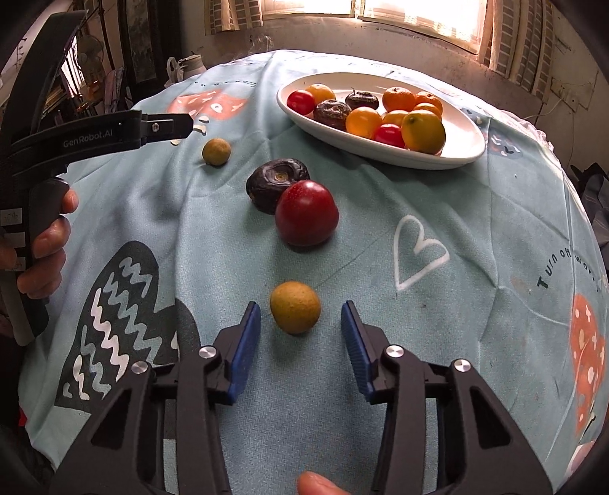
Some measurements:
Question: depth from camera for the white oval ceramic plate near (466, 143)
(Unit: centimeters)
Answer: 20.8

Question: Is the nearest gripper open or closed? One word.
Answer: Open

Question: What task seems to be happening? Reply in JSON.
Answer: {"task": "picking up small fruits from the table, likely to put them on the plate"}

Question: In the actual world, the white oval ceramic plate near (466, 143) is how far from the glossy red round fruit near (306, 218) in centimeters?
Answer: 23.6

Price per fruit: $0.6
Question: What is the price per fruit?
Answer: $0.6 per fruit

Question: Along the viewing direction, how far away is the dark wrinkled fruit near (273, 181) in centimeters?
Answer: 16.0

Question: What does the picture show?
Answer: Two black grippers work over a table with a light blue patterned cloth, where small round fruits lie loose and on a white plate.

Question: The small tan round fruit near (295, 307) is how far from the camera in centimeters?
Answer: 10.8

